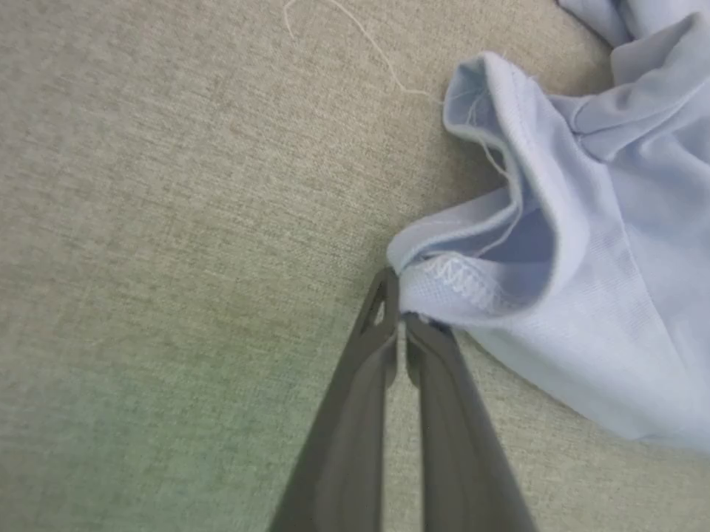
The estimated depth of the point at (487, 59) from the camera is 0.11 metres.
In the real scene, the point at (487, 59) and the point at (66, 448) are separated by 0.16 metres, point to point.
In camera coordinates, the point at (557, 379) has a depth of 0.11 metres.
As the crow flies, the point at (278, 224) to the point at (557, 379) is 0.10 metres.
